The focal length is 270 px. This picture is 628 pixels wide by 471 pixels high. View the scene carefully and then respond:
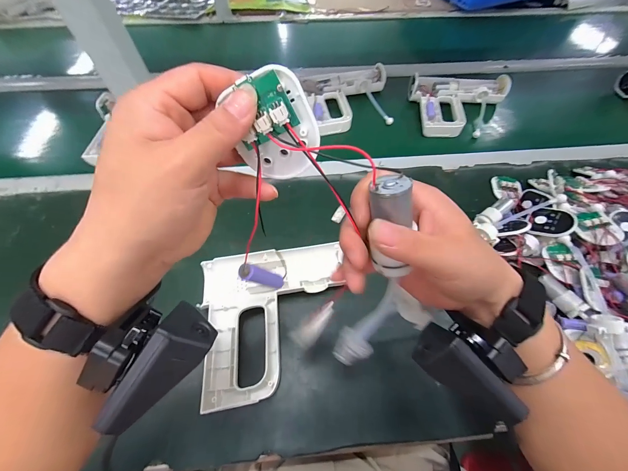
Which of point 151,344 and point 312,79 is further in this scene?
point 312,79

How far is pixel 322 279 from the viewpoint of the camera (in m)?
0.385

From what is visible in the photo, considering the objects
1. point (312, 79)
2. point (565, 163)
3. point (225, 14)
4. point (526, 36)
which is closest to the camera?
point (565, 163)

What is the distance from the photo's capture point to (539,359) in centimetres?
18.0

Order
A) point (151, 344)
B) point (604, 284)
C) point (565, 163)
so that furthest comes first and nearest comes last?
point (565, 163)
point (604, 284)
point (151, 344)

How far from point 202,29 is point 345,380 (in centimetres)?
107.7

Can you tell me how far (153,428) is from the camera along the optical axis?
1.091ft

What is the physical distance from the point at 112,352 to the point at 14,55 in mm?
1513

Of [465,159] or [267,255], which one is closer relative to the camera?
[267,255]

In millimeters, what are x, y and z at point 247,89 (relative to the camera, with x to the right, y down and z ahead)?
(-34, -74, 139)

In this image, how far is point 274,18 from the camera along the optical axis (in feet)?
2.924

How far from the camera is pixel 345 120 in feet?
1.907

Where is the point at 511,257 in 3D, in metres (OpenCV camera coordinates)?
(0.294, 0.033, 0.409)

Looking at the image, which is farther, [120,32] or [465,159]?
[465,159]

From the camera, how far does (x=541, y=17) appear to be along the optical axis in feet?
3.021

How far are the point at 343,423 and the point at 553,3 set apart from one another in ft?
4.715

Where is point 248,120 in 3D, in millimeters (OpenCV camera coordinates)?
(-33, -59, 140)

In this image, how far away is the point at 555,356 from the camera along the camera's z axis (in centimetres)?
18.1

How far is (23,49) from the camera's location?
101.0cm

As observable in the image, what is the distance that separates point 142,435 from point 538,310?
0.424m

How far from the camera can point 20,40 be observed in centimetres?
99.1

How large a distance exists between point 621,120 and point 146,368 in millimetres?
1048

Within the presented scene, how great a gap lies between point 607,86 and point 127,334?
3.814ft
